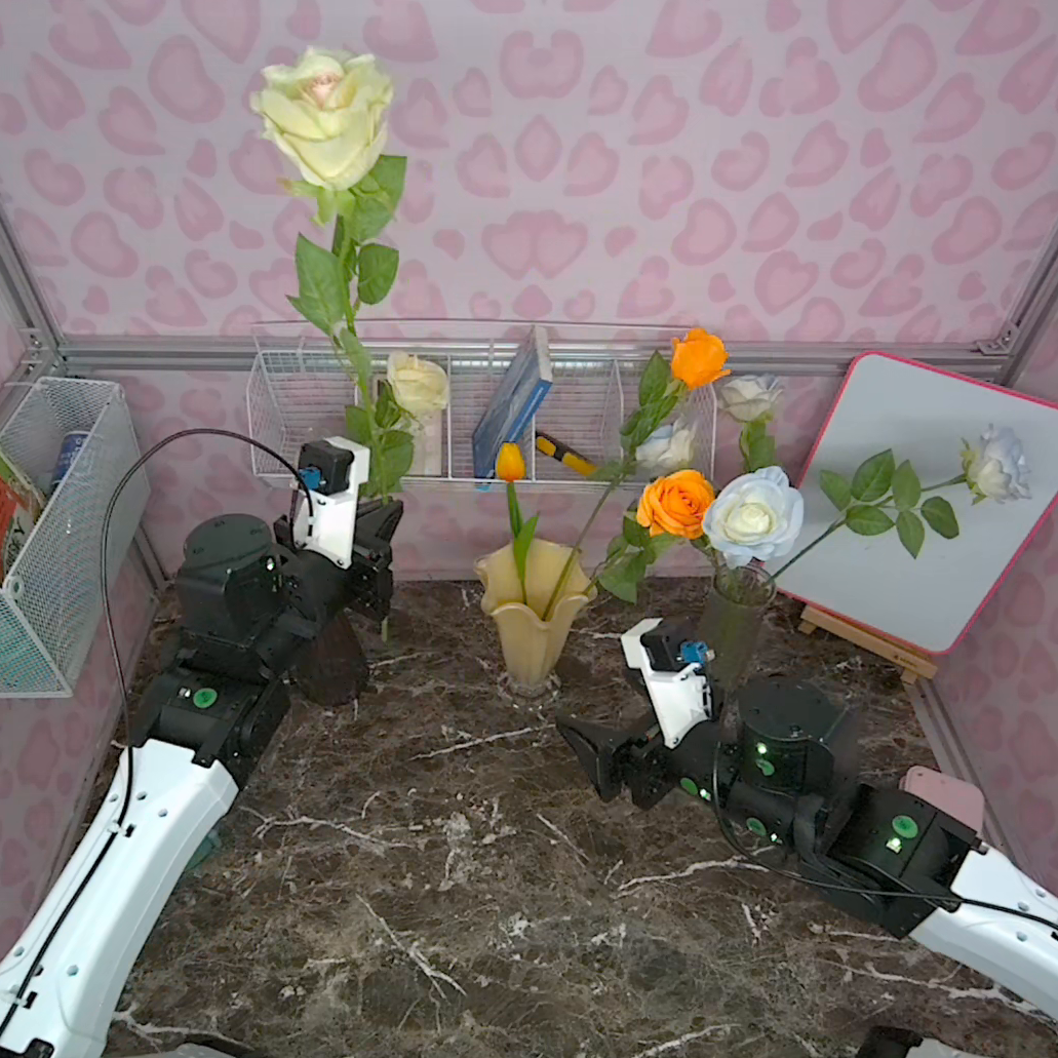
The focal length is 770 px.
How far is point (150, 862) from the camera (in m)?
0.45
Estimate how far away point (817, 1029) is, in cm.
80.8
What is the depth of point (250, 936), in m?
0.88
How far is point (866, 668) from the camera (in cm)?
111.1
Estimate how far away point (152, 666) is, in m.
1.14
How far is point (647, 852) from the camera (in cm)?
93.6
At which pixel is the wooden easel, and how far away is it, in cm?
(912, 665), 107.3 cm
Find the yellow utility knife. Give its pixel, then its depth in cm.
(552, 445), 99.7 cm
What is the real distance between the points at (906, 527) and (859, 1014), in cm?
52.1
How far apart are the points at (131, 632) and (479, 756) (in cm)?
60.4
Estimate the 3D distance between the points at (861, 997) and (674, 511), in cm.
56.4
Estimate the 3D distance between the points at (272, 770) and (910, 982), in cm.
79.1
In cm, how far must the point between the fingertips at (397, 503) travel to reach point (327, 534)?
10.6
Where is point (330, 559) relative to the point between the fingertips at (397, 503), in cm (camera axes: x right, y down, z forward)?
-4.2, 5.8, -8.1
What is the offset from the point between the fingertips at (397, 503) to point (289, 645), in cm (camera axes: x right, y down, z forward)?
-6.6, 12.4, -11.3
